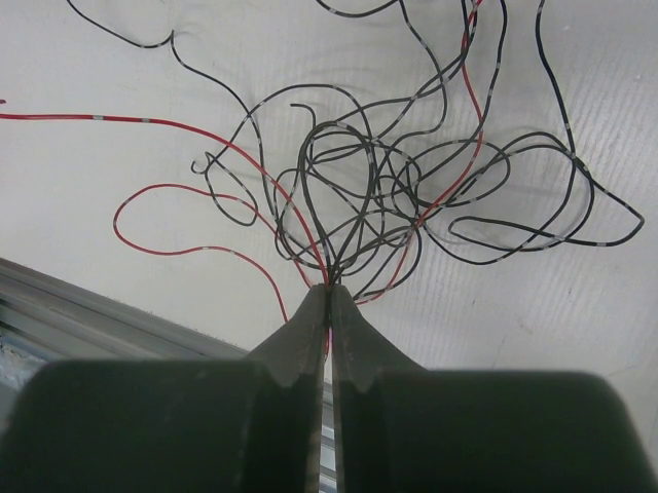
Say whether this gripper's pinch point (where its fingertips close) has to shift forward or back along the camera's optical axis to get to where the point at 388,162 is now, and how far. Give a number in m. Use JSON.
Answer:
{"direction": "forward", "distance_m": 0.073}

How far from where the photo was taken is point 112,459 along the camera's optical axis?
0.029m

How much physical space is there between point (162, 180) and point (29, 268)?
204 millimetres

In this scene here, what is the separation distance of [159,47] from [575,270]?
0.916 ft

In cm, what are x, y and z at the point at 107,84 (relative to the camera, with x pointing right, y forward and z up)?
(-15.9, 28.2, 11.3)

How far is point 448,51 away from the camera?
7.69 inches

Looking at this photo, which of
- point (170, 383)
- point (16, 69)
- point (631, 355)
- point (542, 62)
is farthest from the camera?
point (16, 69)

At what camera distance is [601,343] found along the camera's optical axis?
0.207 meters

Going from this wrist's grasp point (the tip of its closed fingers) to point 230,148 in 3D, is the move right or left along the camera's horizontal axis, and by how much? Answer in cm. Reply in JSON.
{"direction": "left", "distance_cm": 6.4}

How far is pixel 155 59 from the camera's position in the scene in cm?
26.1

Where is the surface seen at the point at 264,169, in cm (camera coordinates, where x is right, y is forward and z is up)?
(-4.3, 25.5, 4.7)

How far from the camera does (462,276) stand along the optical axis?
0.224m

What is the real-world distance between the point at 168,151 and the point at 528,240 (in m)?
0.237

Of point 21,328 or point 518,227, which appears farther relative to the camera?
point 21,328

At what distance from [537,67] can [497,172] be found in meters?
0.050

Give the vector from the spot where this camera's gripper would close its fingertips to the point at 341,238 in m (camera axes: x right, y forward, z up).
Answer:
(0.007, 0.099, 0.021)

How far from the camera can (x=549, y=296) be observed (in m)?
0.209

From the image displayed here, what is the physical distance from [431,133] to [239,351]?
0.215 metres

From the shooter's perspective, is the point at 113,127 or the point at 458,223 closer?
the point at 458,223

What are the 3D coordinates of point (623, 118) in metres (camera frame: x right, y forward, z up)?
(0.129, 0.177, 0.055)

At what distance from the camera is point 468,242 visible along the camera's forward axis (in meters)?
0.218

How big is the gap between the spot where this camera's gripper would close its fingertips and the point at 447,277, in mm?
103

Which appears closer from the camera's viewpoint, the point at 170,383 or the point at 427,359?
the point at 170,383

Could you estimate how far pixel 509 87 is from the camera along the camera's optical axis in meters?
0.190

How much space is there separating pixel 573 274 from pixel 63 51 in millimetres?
363

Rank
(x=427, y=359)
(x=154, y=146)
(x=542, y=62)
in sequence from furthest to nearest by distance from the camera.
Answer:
(x=154, y=146), (x=427, y=359), (x=542, y=62)

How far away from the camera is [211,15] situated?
0.239m
